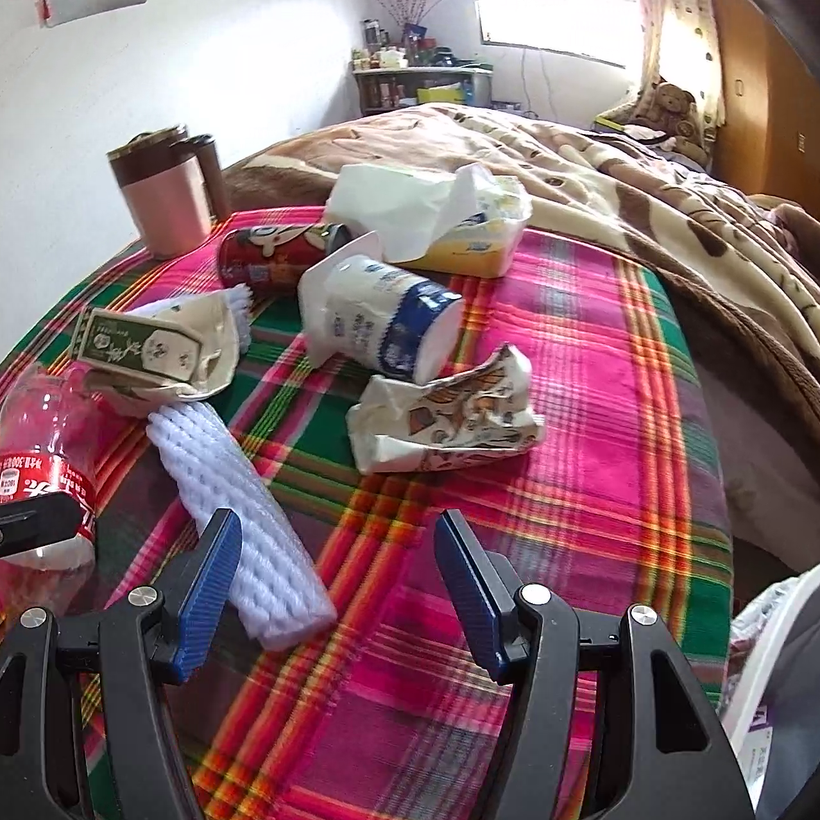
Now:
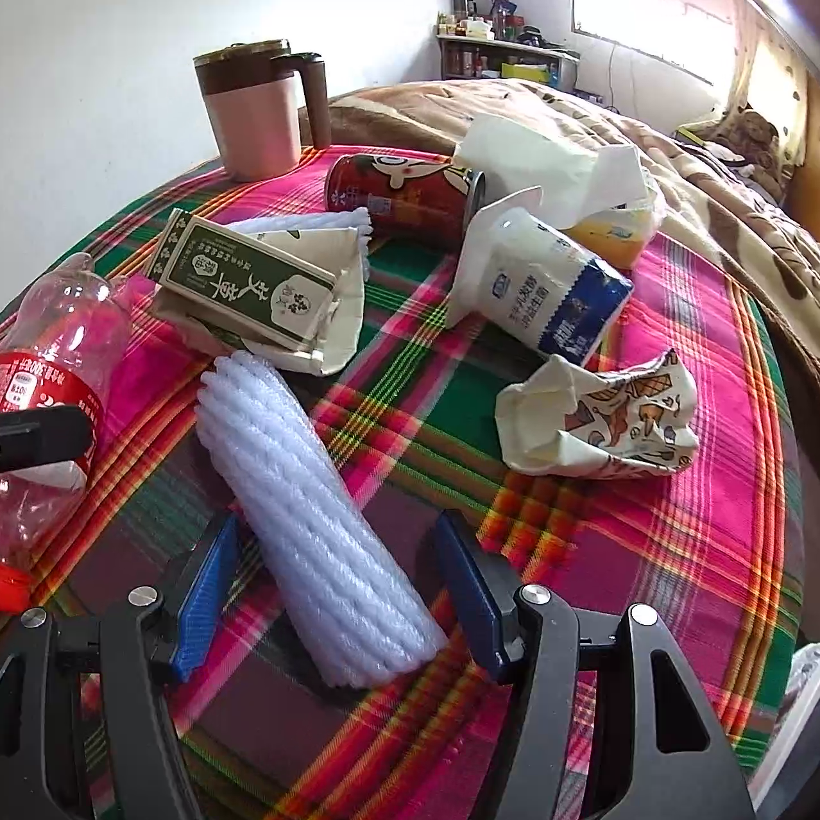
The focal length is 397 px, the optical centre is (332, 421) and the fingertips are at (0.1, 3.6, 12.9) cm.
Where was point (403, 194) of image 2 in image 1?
[275, 260]
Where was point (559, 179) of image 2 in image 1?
[419, 211]
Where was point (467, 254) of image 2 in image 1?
[307, 306]
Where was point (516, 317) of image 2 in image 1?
[357, 350]
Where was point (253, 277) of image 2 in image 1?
[131, 340]
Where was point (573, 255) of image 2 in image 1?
[394, 286]
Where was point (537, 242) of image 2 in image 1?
[361, 284]
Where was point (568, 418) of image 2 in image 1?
[410, 424]
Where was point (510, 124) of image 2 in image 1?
[374, 170]
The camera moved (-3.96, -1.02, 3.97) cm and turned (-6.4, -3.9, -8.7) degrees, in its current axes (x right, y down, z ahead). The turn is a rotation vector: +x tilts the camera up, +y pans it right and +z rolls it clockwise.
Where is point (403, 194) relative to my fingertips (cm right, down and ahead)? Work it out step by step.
Same point in image 1: (275, 260)
Lens distortion: too large to triangulate
Estimated depth ≈ 18.0 cm
Right of the camera ≈ 3.7 cm
Down from the camera ≈ -11.8 cm
Offset = (right, down, depth) − fingertips = (3.7, -11.8, 18.0) − (0.1, 3.6, 12.9) = (3.6, -15.4, 5.1) cm
Is that point where the fingertips would close? no
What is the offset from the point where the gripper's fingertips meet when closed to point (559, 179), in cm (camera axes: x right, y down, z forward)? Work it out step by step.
Same point in image 1: (419, 211)
Lens distortion: too large to triangulate
Estimated depth ≈ 17.0 cm
Right of the camera ≈ 13.2 cm
Down from the camera ≈ -14.0 cm
Offset = (right, down, depth) − fingertips = (13.2, -14.0, 17.0) − (0.1, 3.6, 12.9) = (13.1, -17.6, 4.1) cm
Is that point where the fingertips would close? no
